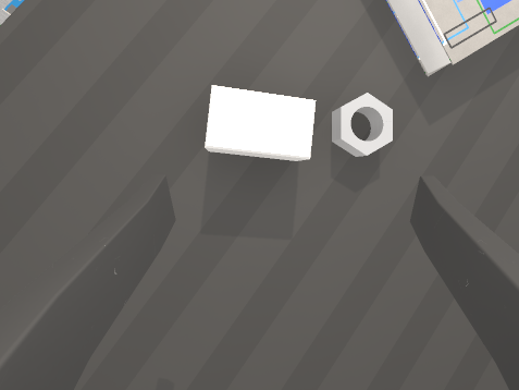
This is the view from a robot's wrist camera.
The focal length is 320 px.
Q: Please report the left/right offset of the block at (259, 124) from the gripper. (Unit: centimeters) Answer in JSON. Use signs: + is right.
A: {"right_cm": -2.0}
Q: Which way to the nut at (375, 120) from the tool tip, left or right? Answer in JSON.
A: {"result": "right"}
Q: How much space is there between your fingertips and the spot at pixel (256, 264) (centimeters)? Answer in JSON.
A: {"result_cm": 11.3}
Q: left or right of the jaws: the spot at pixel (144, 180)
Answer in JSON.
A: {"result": "left"}
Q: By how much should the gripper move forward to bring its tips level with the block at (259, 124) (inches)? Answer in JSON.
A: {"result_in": 2.6}
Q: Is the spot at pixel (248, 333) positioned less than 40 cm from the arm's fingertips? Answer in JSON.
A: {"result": true}
